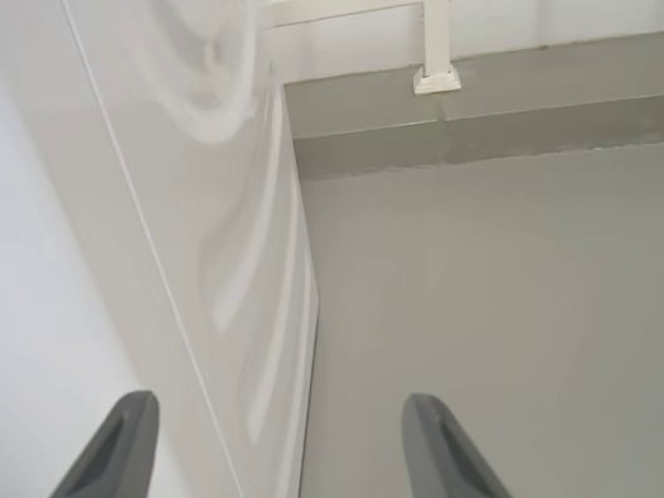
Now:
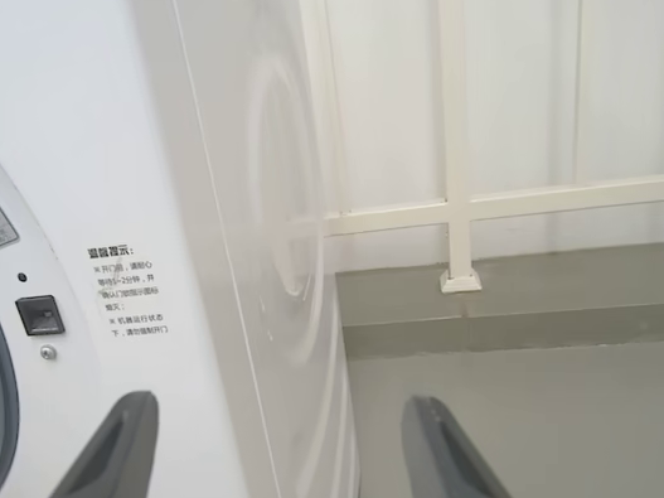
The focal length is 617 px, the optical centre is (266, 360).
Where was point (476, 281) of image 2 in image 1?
[455, 79]
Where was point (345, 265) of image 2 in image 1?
[302, 72]
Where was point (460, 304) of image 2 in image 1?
[436, 106]
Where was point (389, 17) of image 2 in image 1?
out of view
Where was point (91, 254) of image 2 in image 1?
out of view
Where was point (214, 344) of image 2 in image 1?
out of view
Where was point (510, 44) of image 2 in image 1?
out of view
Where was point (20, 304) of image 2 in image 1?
out of view
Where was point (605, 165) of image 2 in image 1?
out of view
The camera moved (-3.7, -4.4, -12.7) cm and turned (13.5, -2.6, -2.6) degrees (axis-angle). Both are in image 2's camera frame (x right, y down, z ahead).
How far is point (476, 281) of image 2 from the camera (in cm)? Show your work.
Same point in image 1: (455, 79)
Lens distortion: small
Without the rotation = (455, 79) rotated by (-13.5, 2.6, 2.6) degrees = (480, 246)
Shift in y = 246 - 281 = -35 px
Pixels from centre = 246 - 360 = -114 px
Depth = (focal length * move down - pixels from centre * move ahead) / shift = (617 * (-4.4) - (-114) * (-12.7)) / (-35) = (-2714.8 - 1447.8) / (-35) = -4162.6 / (-35) = 118.9 cm
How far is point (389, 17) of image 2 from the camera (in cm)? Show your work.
Same point in image 1: out of view, so can't triangulate
Depth by eye ≈ 105.8 cm
